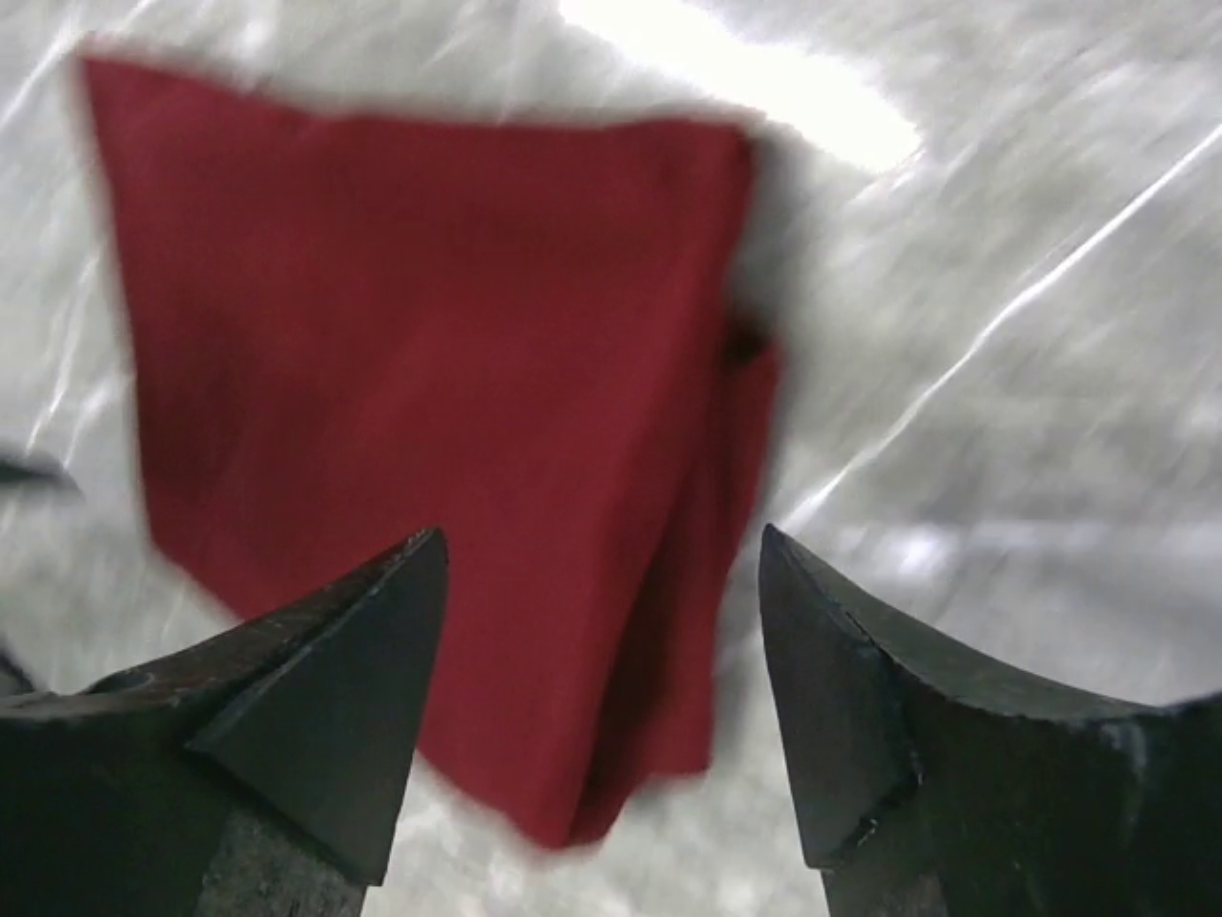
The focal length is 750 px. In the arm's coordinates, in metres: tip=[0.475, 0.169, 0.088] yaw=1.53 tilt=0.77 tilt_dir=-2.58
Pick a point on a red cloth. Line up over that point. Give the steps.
Red cloth: pixel (405, 325)
Spot straight below the gripper: (694, 487)
Offset right in the picture ~ -0.107 m
Offset up in the picture ~ 0.035 m
Picture right, in the arm's axes = (cos(yaw), sin(yaw)) = (cos(1.53), sin(1.53)) = (0.041, 0.999)
Picture up, in the arm's axes = (-sin(yaw), cos(yaw)) = (-0.999, 0.041)
Move = offset right * picture right + offset up * picture up = -0.107 * (0.041, 0.999) + 0.035 * (-0.999, 0.041) = (-0.039, -0.105) m
New position = tip + move = (0.475, 0.169) + (-0.039, -0.105) = (0.436, 0.064) m
Length of the move = sqrt((-0.039)**2 + (-0.105)**2) = 0.112 m
Lined up before moving (within 0.02 m)? 0.112 >= 0.02, so no
